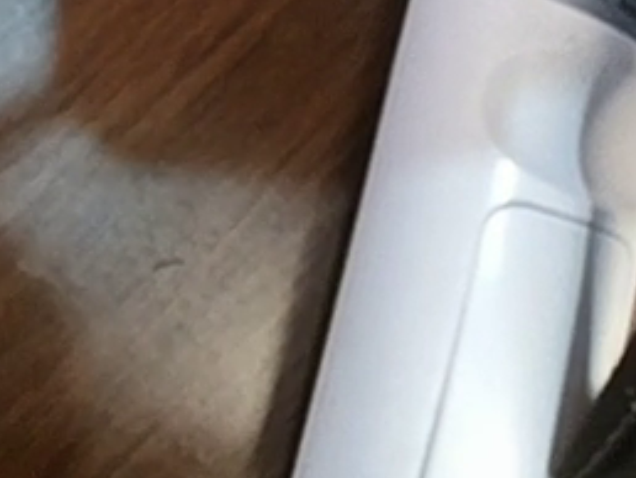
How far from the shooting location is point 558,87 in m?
0.105

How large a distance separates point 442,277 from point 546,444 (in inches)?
1.01

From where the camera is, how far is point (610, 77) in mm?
107

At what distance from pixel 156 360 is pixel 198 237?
1.7cm

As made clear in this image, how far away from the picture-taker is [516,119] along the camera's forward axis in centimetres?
10.4

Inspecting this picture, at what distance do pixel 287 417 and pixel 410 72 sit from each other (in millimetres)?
50

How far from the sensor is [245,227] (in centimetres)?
11.0

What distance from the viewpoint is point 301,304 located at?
0.114 m

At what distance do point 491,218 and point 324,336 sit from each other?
0.096 ft

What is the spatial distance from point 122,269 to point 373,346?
33mm

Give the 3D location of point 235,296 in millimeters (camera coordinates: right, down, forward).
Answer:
(-11, 8, 110)

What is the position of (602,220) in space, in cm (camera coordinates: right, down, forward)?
(3.8, -0.2, 10.7)

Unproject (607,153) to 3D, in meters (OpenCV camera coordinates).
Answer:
(0.039, -0.011, 0.107)

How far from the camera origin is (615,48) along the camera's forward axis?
108 millimetres

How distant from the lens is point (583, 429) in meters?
0.100

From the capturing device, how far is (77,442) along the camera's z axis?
102 millimetres

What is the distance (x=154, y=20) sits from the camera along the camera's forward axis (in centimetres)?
10.5

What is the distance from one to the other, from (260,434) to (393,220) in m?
0.034
